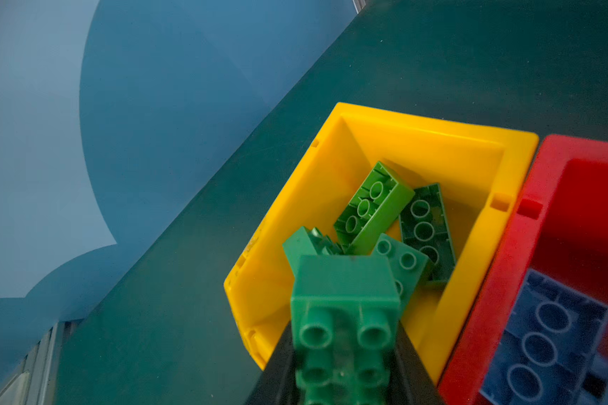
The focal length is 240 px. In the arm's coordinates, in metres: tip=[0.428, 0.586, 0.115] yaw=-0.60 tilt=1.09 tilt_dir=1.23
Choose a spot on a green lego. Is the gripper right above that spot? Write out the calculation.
Green lego: pixel (384, 195)
Spot straight below the gripper: (387, 343)
Gap right in the image ≈ 0.021 m
Gap up in the image ≈ 0.079 m
Image right, in the arm's axes = (cos(yaw), sin(yaw)) = (cos(-0.60), sin(-0.60)) = (0.825, -0.565)
Image up, in the arm's axes = (-sin(yaw), cos(yaw)) = (0.565, 0.825)
Move = gap right × image right + gap up × image up = 0.021 × (0.825, -0.565) + 0.079 × (0.565, 0.825) = (0.062, 0.053) m
Target = tip + move = (0.428, 0.586) + (0.062, 0.053) = (0.490, 0.639) m
Length of the move = √(0.062² + 0.053²) = 0.082 m
Lined up (within 0.02 m)? 0.082 ≥ 0.02, so no
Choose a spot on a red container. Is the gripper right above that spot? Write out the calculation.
Red container: pixel (589, 230)
Spot straight below the gripper: (387, 343)
Gap right in the image ≈ 0.117 m
Gap up in the image ≈ 0.042 m
Image right, in the arm's axes = (cos(yaw), sin(yaw)) = (cos(-0.60), sin(-0.60)) = (0.825, -0.565)
Image up, in the arm's axes = (-sin(yaw), cos(yaw)) = (0.565, 0.825)
Move = gap right × image right + gap up × image up = 0.117 × (0.825, -0.565) + 0.042 × (0.565, 0.825) = (0.120, -0.031) m
Target = tip + move = (0.428, 0.586) + (0.120, -0.031) = (0.548, 0.555) m
Length of the move = √(0.120² + (-0.031)²) = 0.124 m
Lined up (within 0.02 m)? 0.124 ≥ 0.02, so no
